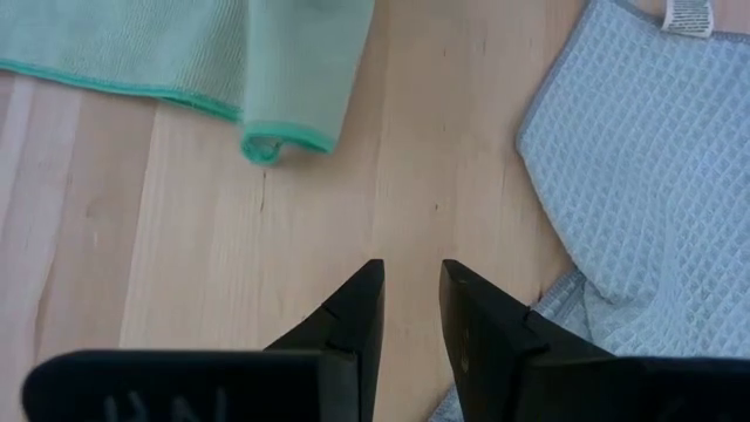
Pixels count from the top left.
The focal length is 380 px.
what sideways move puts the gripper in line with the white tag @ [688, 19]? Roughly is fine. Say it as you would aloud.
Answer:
Right by seventeen centimetres.
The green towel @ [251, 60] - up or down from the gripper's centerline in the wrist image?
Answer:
Up.
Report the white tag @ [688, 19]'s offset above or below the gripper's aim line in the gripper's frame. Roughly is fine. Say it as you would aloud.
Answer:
Up by nine centimetres.
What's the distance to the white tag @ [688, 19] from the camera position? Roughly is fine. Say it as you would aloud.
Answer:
Twenty-one centimetres.
